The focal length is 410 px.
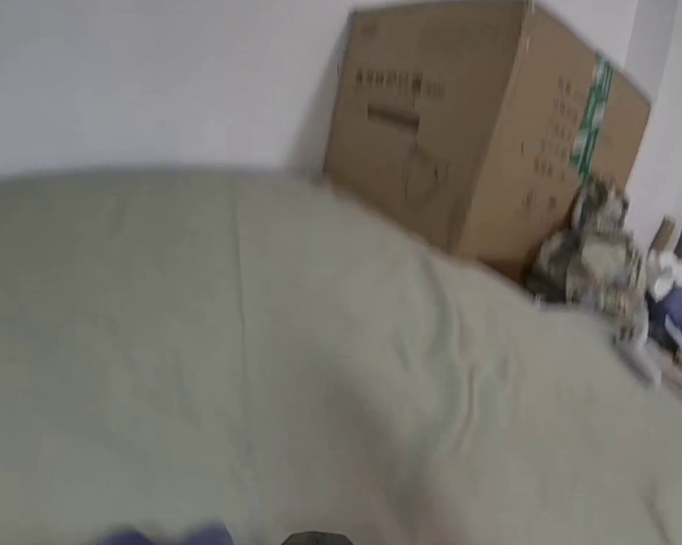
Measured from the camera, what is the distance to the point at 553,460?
12.05 inches

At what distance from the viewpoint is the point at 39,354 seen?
0.277 meters

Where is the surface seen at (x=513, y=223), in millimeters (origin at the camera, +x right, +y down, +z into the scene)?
(338, -108, 763)

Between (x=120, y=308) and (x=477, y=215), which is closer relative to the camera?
(x=120, y=308)

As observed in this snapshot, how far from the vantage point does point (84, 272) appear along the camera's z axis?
0.410 meters

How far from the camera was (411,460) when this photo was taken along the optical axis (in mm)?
275

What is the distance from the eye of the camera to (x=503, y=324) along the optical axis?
528 mm

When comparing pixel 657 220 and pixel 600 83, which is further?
pixel 657 220

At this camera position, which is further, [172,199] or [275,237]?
[172,199]

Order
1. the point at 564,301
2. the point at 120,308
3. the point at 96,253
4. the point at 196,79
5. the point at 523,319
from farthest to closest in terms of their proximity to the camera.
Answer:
the point at 196,79 → the point at 564,301 → the point at 523,319 → the point at 96,253 → the point at 120,308

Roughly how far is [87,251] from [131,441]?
33.0 cm

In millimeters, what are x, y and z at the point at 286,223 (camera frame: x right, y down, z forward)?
(-91, -84, 686)

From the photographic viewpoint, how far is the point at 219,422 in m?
0.266

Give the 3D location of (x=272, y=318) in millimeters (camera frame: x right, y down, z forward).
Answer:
(-69, 45, 405)

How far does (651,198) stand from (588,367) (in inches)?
85.29

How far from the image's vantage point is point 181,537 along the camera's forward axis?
0.179 meters

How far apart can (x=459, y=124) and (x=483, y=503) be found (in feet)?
2.154

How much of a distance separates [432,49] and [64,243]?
0.754 m

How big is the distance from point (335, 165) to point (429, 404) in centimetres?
91.1

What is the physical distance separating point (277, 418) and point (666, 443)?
1.554 ft

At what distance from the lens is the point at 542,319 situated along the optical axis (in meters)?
0.587

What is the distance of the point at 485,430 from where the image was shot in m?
0.325

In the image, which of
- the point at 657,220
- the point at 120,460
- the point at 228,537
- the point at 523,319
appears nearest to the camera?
the point at 228,537
